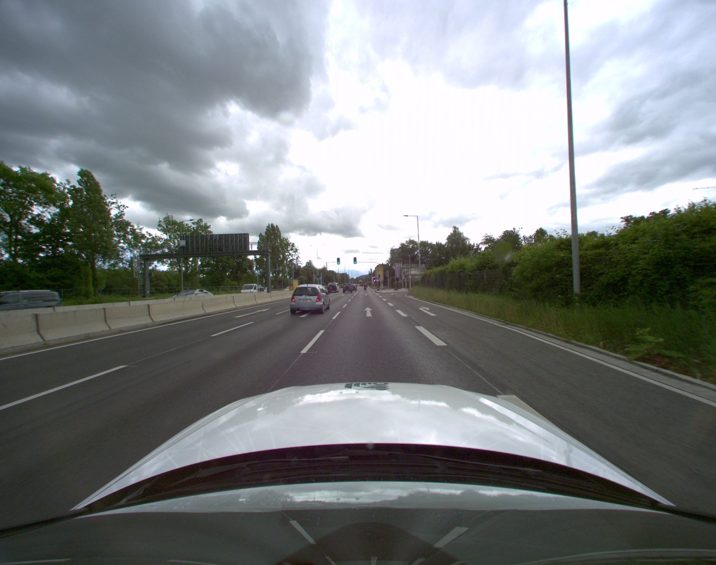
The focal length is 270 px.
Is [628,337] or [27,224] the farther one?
[27,224]

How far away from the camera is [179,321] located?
38.1 ft

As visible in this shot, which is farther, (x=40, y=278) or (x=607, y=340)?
(x=40, y=278)

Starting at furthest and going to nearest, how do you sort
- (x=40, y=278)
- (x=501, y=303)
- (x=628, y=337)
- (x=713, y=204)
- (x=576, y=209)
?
(x=40, y=278), (x=501, y=303), (x=576, y=209), (x=713, y=204), (x=628, y=337)

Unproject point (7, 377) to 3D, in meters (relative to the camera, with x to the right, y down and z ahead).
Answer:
(-5.96, 1.60, 4.49)

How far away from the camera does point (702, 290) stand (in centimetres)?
573

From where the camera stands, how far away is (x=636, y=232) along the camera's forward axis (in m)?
8.46

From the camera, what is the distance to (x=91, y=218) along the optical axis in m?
27.3

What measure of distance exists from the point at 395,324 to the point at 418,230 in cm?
3126

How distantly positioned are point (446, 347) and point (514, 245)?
72455 mm

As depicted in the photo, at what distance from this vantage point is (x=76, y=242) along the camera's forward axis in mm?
26167

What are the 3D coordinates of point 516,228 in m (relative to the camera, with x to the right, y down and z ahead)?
(41.11, -13.87, 71.97)

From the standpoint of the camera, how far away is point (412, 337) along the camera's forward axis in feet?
25.2

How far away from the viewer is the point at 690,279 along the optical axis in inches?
248

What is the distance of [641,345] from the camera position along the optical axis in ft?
17.0

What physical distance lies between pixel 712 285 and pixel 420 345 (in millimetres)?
7580

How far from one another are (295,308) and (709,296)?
43.9 ft

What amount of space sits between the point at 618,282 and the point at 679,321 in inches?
104

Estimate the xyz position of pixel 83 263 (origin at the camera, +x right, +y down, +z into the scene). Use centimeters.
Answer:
(-3187, -199, 3053)

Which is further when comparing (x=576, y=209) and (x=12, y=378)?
(x=576, y=209)

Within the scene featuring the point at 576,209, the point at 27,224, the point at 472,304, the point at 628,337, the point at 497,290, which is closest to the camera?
the point at 628,337

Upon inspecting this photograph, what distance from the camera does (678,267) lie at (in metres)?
7.42

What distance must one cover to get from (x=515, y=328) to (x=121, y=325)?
13.5 metres
